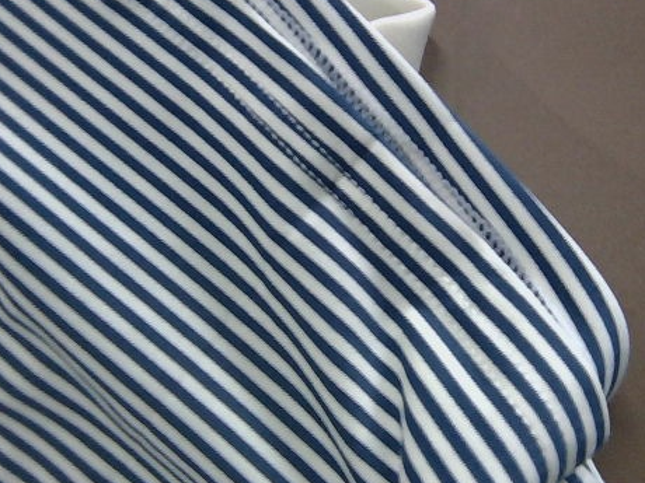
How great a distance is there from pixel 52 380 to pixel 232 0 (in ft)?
0.383

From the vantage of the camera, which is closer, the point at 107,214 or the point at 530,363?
the point at 530,363

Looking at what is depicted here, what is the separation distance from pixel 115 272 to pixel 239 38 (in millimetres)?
72

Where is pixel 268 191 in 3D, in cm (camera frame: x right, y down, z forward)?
(-1.4, -1.4, 17.5)

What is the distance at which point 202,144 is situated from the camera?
0.596ft

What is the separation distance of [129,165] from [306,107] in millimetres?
52

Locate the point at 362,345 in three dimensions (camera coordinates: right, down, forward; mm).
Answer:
(10, 27, 165)

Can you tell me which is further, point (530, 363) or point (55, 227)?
point (55, 227)

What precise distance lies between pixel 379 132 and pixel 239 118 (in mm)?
39

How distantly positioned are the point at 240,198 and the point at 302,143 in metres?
0.022

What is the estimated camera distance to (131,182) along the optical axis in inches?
7.23

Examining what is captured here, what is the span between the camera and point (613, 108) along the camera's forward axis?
7.06 inches

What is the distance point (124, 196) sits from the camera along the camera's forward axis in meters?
0.183

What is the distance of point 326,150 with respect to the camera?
0.174 metres

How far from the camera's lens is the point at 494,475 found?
14.8 cm

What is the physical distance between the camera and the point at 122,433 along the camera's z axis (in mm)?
183

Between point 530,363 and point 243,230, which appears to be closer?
point 530,363

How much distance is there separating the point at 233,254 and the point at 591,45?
0.117 meters

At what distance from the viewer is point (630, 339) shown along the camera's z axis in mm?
178

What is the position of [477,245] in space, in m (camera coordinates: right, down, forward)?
(0.040, 0.001, 0.167)

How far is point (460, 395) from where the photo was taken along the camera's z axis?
154 millimetres
